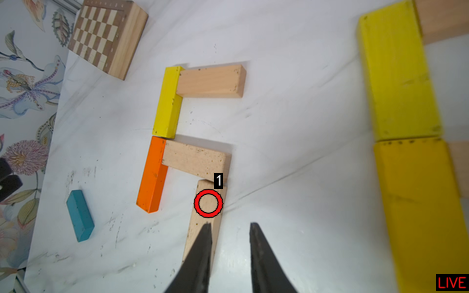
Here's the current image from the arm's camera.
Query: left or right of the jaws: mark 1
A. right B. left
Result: B
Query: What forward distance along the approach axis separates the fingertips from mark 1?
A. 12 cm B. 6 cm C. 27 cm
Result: B
